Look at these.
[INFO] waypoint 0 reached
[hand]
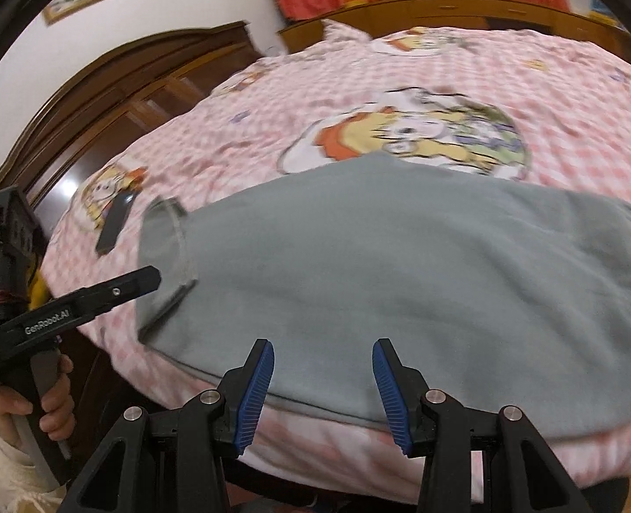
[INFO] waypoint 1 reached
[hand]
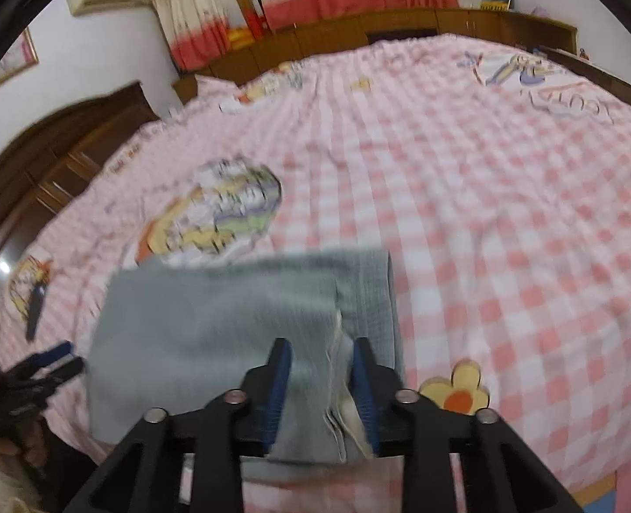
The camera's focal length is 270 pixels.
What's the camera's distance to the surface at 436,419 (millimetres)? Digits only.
61
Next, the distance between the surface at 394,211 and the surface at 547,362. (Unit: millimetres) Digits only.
175
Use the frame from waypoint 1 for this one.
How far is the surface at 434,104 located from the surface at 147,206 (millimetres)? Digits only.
575
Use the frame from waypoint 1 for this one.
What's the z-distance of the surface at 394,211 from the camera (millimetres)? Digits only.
231
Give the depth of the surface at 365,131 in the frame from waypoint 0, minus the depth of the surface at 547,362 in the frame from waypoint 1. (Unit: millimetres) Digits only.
193
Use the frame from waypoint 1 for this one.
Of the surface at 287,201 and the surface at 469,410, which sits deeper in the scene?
surface at 287,201
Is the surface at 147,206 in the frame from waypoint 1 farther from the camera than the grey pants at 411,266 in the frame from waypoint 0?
Yes.
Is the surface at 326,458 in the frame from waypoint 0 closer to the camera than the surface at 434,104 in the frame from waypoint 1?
Yes.
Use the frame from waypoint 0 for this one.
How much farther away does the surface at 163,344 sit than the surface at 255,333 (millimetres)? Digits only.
44
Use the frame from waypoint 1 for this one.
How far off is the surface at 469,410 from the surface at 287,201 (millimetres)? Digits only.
276
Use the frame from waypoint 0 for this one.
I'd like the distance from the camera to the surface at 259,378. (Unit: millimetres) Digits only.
90
